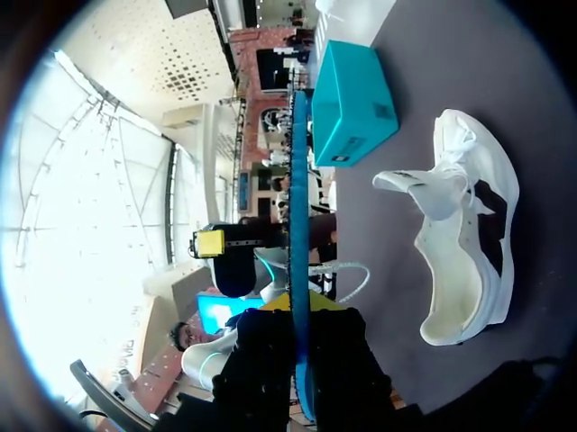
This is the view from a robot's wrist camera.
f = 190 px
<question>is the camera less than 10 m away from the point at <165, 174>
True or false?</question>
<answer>true</answer>
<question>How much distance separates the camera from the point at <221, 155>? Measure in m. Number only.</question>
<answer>6.62</answer>
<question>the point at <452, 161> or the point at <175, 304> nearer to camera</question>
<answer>point at <452, 161></answer>
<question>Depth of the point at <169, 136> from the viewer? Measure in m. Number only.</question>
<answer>5.90</answer>
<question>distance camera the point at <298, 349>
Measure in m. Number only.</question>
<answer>0.07</answer>
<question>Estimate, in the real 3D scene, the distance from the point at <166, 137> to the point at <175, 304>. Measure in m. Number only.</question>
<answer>6.62</answer>
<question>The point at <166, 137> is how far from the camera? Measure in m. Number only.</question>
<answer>5.89</answer>
